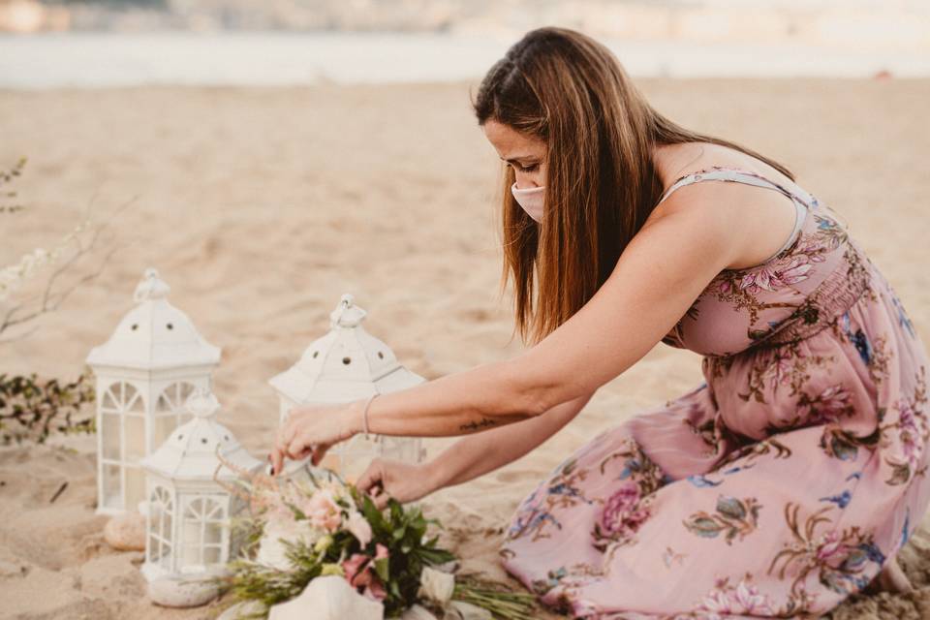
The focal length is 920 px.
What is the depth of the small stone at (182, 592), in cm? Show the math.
Opposite edges: (146, 592), (218, 595)
Actual size ≈ 16.8 cm
Apparent size = √((218 - 146)² + (595 - 592)²) = 72 px
Depth = focal length · actual size / apparent size = 920 · 16.8 / 72 = 214.7 cm
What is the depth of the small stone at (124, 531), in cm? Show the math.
Opposite edges: (102, 531), (146, 531)
Actual size ≈ 11.5 cm
Apparent size = 146 - 102 = 44 px
Depth = focal length · actual size / apparent size = 920 · 11.5 / 44 = 240.5 cm
